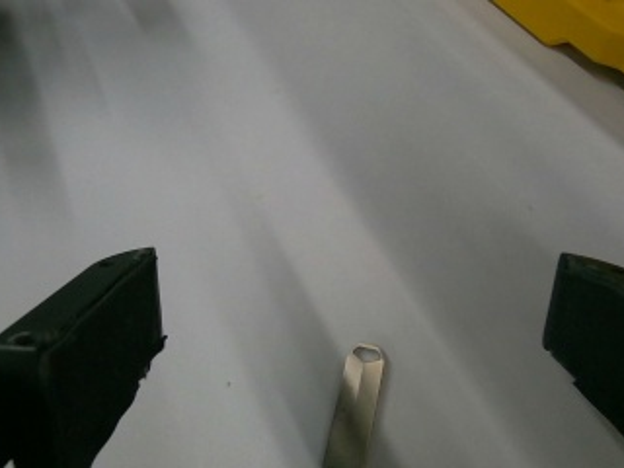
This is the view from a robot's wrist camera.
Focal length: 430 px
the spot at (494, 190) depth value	16.5 centimeters
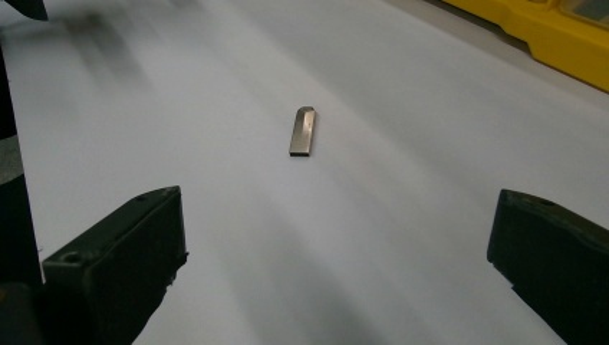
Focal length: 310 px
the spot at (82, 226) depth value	18.3 centimeters
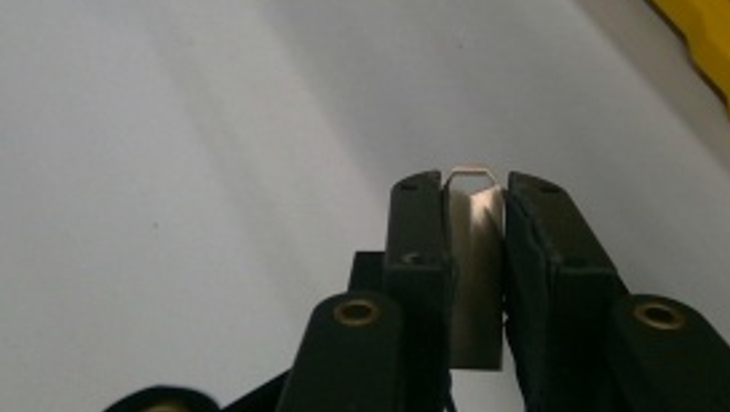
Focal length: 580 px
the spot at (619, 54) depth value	20.7 centimeters
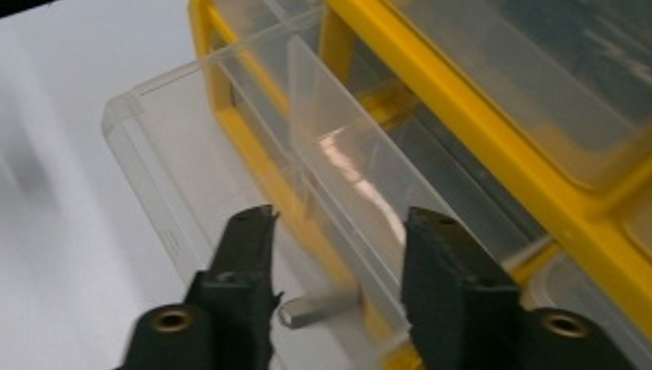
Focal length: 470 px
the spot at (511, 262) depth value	14.4 centimeters
